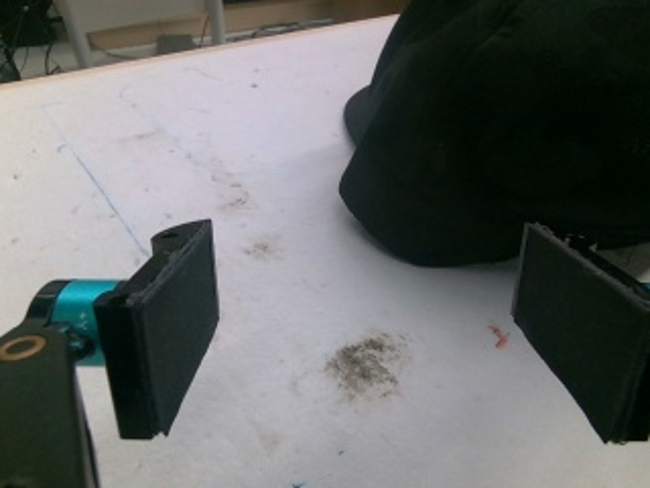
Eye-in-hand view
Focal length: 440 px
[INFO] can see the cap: yes
